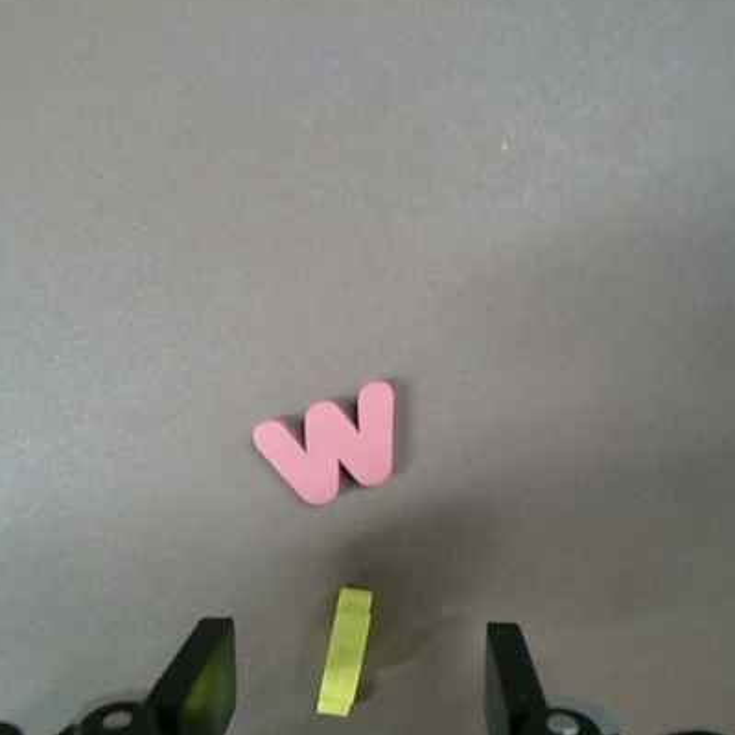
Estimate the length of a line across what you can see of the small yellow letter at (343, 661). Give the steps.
True size ≈ 3.3 cm
Opposite edges: (333, 715), (359, 588)
Size in pixels = √((359 - 333)² + (715 - 588)²) = 130 px
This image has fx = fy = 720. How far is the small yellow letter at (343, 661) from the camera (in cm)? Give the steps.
Depth = focal length · true size / size in pixels = 720 · 3.3 / 130 = 18.3 cm
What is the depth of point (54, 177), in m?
0.175
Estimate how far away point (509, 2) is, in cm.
17.2
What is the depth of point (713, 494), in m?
0.184
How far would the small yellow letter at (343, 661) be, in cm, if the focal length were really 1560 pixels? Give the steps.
Depth = focal length · true size / size in pixels = 1560 · 3.3 / 130 = 39.6 cm
